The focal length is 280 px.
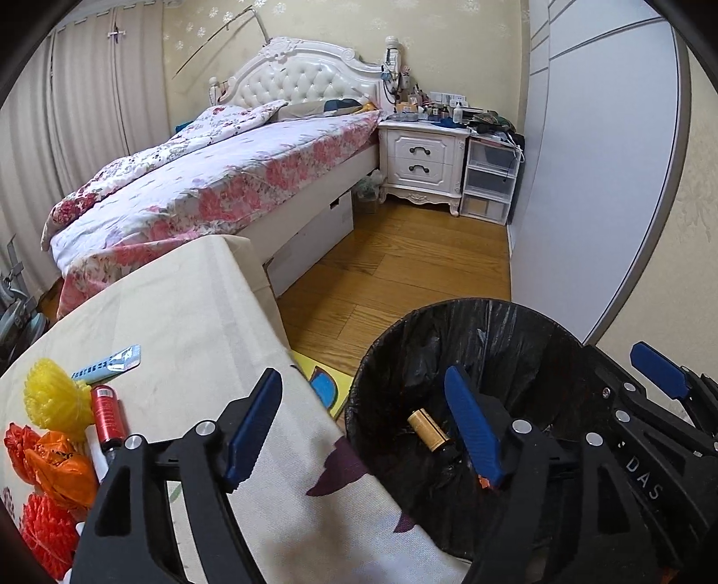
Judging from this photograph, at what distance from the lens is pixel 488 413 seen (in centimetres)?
8.0

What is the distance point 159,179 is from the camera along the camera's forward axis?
70.1 centimetres

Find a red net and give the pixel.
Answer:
(45, 530)

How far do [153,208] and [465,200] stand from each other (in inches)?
63.70

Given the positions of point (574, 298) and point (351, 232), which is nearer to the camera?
point (574, 298)

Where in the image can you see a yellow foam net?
[50,404]

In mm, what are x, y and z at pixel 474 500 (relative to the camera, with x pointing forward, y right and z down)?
(197, 107, 190)

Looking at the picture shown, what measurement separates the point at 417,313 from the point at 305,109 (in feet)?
5.862

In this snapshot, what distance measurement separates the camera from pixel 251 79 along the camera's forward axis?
5.449ft

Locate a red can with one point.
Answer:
(107,418)

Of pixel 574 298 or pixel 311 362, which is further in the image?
pixel 311 362

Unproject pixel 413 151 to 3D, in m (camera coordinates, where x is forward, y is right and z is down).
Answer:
(1.429, 0.297, -0.882)

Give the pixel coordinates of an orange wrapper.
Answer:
(58, 464)

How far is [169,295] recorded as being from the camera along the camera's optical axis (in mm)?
219

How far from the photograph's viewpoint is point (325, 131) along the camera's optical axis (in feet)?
3.401

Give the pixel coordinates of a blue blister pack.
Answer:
(107,361)

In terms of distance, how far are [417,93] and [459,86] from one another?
1.017 feet

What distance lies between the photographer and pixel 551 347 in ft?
0.853

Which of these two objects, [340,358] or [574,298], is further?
[340,358]

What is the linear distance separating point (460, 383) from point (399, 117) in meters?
1.779

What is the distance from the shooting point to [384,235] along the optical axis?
57.41 inches

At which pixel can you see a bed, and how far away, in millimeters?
(202, 179), 599 millimeters

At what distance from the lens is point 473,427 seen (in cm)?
8.2
